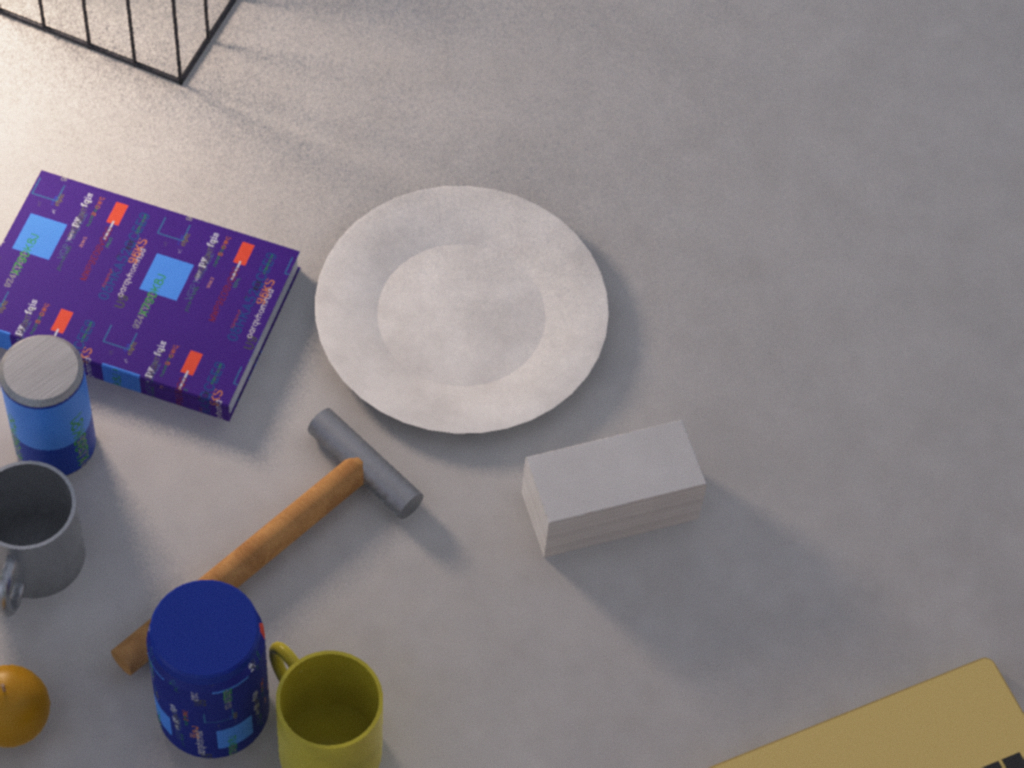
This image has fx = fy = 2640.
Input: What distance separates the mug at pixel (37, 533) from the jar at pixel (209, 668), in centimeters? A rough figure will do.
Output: It's about 28 centimetres.
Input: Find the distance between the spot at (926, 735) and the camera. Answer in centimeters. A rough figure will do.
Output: It's 206 centimetres away.
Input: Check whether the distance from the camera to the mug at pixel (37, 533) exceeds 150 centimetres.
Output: Yep.
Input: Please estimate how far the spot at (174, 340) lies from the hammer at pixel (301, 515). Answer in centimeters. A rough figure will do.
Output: My estimate is 20 centimetres.
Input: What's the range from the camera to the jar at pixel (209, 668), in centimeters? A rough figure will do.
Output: I'd estimate 191 centimetres.
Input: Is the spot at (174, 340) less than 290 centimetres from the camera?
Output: Yep.
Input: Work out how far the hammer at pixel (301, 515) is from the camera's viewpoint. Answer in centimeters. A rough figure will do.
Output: Its depth is about 212 centimetres.
